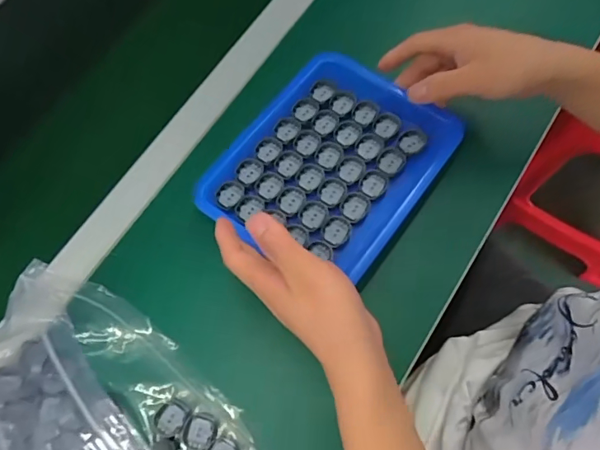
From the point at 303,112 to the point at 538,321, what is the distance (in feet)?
0.98

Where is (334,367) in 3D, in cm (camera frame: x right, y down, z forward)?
(2.3, 9.4, 31.5)

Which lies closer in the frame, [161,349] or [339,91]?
[161,349]

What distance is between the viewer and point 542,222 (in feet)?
3.18

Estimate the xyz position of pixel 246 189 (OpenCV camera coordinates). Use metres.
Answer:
(-0.051, -0.033, 0.456)

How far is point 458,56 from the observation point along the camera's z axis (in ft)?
1.28

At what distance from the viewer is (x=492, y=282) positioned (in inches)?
22.69

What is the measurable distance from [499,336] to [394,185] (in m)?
0.21

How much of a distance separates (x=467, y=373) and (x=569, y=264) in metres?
0.71

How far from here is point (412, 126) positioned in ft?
1.52

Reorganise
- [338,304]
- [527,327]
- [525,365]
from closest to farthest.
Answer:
[338,304] → [525,365] → [527,327]

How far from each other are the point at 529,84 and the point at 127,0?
0.45 meters

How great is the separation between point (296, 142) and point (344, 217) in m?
0.09

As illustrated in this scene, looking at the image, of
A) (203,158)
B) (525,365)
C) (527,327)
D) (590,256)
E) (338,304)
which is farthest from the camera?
(590,256)

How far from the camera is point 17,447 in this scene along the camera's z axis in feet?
1.23

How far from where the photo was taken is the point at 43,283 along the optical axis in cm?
38.4

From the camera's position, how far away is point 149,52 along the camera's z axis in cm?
66.9

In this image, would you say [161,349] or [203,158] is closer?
[161,349]

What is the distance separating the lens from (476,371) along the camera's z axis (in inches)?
18.66

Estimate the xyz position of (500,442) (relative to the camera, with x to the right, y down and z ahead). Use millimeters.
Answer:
(148, 160, 353)

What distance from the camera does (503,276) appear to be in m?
0.59

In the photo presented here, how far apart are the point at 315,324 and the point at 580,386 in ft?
0.59

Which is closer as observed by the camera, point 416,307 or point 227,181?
point 227,181
